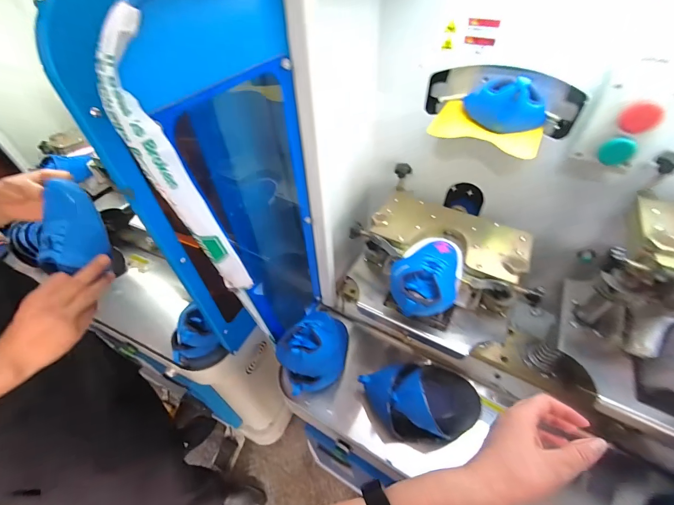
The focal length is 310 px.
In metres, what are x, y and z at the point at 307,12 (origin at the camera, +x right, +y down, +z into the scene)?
(-0.032, -0.259, 0.331)

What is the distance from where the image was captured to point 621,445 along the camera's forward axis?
544mm

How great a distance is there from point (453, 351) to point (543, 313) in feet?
1.12

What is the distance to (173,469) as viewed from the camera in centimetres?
80.7

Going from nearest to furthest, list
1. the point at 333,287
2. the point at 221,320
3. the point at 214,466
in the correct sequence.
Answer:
the point at 221,320, the point at 333,287, the point at 214,466

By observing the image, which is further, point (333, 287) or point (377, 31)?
point (333, 287)

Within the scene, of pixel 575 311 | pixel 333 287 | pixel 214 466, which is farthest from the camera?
pixel 214 466

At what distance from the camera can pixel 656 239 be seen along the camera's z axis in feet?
1.26

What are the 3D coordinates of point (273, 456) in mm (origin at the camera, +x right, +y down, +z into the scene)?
(-252, 812, 1220)

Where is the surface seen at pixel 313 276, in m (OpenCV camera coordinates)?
(-0.050, 0.051, 0.662)

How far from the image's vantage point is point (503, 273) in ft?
1.69

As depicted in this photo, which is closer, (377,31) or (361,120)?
(377,31)

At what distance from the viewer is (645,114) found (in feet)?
1.19

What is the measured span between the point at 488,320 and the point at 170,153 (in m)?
0.56

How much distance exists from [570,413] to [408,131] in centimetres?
51.8

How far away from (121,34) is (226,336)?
1.809 feet

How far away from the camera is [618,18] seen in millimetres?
505

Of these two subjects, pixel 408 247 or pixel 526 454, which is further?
pixel 408 247

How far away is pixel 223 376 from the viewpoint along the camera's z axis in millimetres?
848

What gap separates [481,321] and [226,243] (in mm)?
472

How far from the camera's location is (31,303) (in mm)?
422

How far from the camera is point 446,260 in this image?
0.54 metres

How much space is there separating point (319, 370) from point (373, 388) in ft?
0.37
